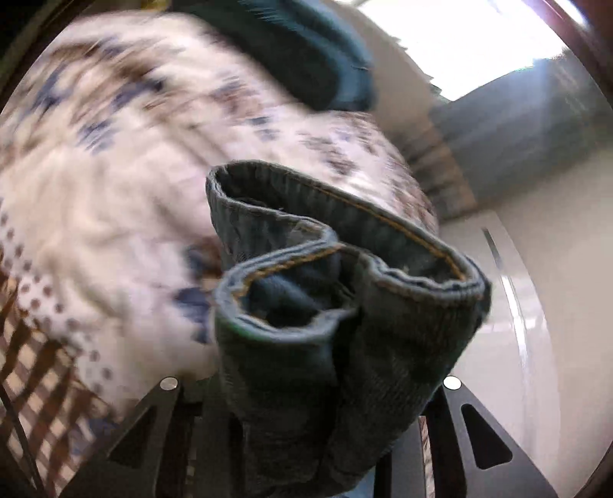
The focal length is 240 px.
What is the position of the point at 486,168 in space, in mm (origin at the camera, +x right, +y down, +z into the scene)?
(1275, -650, 1229)

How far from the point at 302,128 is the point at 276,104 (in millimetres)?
83

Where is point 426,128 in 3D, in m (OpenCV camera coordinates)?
(0.802, -0.884, 1.261)

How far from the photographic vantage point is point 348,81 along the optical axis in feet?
2.065

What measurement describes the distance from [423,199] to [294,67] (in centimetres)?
106.6

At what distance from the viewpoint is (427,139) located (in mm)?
1304

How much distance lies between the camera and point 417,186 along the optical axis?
1325mm

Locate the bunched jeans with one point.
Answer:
[345, 325]

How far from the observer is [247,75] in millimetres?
415

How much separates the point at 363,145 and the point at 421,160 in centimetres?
93.0

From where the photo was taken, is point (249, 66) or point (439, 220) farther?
point (439, 220)

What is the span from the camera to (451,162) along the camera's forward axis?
134.1cm

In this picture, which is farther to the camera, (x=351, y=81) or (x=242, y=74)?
(x=351, y=81)

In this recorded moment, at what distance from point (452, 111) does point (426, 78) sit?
13.33 inches

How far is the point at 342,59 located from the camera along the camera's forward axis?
1.837 feet

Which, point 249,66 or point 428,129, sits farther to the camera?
point 428,129

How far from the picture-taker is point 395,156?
119.6 cm

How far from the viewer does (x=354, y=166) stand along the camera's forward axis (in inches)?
23.31
